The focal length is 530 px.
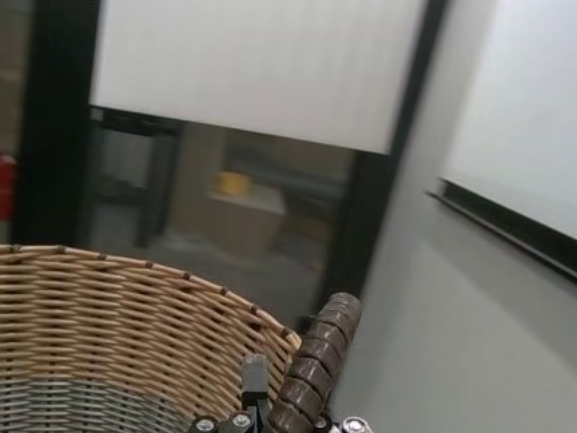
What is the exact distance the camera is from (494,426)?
460 mm

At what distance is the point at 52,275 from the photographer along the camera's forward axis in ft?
1.368

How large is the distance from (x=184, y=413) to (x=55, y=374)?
115 millimetres

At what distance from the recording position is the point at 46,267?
413 mm

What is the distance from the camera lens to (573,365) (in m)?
0.417

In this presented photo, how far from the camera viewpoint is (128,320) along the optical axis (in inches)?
17.21

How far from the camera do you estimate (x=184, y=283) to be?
433mm

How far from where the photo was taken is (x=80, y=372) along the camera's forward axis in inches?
17.03

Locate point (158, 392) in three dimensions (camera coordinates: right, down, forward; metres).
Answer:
(-0.113, 0.152, 0.444)

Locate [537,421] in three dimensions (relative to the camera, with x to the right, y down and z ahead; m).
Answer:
(0.203, 0.168, 0.442)

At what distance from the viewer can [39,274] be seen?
0.412m

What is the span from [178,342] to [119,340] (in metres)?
0.051

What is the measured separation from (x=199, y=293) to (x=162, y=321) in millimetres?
43

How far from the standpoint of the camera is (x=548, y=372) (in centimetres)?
42.8

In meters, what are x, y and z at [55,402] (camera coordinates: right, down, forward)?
(-0.200, 0.160, 0.429)
